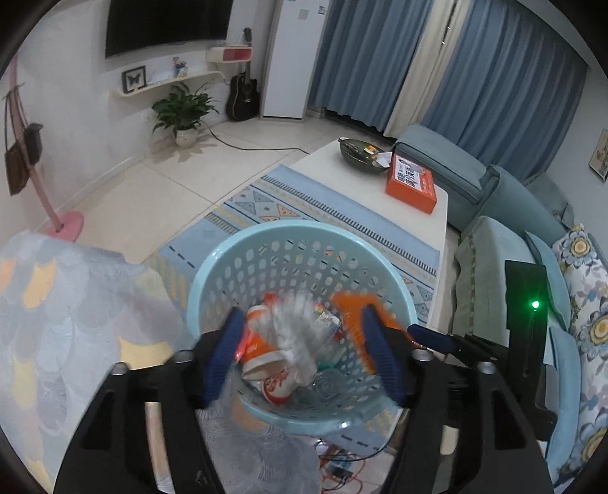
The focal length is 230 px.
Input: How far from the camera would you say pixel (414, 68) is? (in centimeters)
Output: From where the picture was taken, pixel (414, 68) is about 156.2 centimeters away.
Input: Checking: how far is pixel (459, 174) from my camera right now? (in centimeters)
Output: Pixel (459, 174) has a depth from the camera of 123.8 centimeters.
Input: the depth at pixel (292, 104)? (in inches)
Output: The distance from the camera to pixel (292, 104) is 81.5 inches.
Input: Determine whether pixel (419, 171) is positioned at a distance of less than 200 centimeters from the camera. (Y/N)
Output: Y
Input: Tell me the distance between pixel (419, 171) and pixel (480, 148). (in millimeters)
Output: The segment joining pixel (419, 171) and pixel (480, 148) has a length of 1597 millimeters.
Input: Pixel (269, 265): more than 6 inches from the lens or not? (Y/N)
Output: Y
